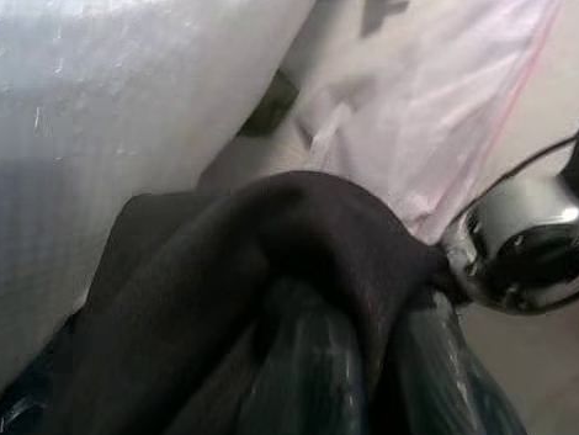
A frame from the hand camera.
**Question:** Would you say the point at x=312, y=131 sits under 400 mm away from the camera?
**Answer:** no

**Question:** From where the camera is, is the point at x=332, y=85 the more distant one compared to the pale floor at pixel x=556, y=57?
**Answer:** yes

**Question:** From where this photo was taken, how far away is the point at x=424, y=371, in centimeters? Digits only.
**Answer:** 6.3

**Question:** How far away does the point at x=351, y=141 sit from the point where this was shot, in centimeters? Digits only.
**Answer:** 50.2

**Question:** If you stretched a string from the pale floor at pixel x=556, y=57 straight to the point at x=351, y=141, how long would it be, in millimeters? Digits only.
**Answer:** 204

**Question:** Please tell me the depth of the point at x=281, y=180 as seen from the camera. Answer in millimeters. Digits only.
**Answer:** 91

